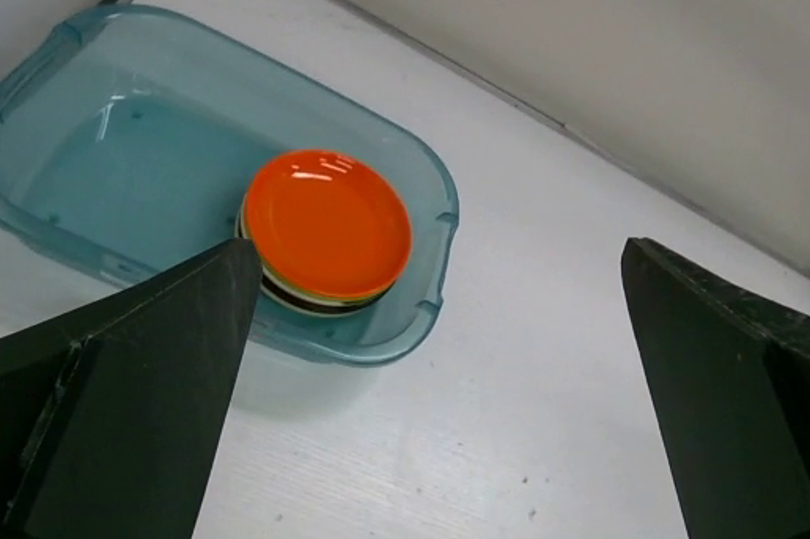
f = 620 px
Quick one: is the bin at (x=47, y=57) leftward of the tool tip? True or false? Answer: True
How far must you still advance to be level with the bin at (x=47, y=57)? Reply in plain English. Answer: The approach depth from the fingertips to the bin at (x=47, y=57) is about 28.1 centimeters.
